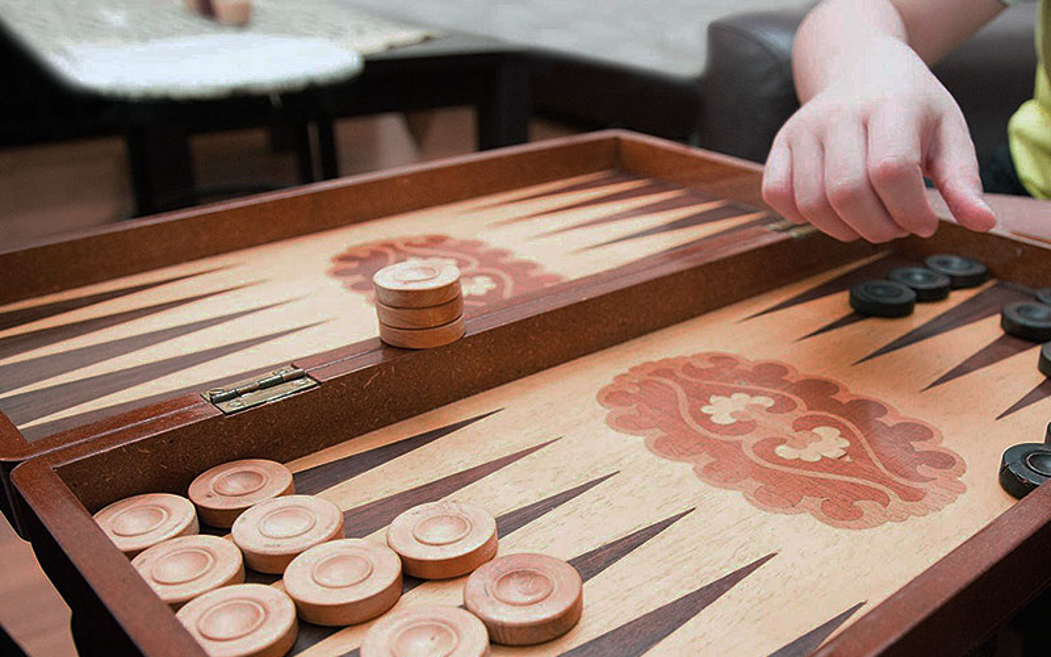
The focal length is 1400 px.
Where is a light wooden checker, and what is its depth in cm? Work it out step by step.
Position in the image: (189, 566)
Endpoints: (139, 573), (243, 561)
Apparent size = √((243 - 139)² + (573 - 561)²) = 105 px
Physical size ≈ 2.8 cm
Distance from the camera = focal length × physical size / apparent size = 1400 × 2.8 / 105 = 37.3 cm
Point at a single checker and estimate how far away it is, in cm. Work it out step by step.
Position in the image: (526, 598)
Endpoints: (464, 598), (582, 598)
Apparent size = 582 - 464 = 118 px
Physical size ≈ 3.1 cm
Distance from the camera = focal length × physical size / apparent size = 1400 × 3.1 / 118 = 36.8 cm
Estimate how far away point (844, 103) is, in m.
0.48
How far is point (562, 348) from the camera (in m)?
0.49
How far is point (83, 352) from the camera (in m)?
0.49
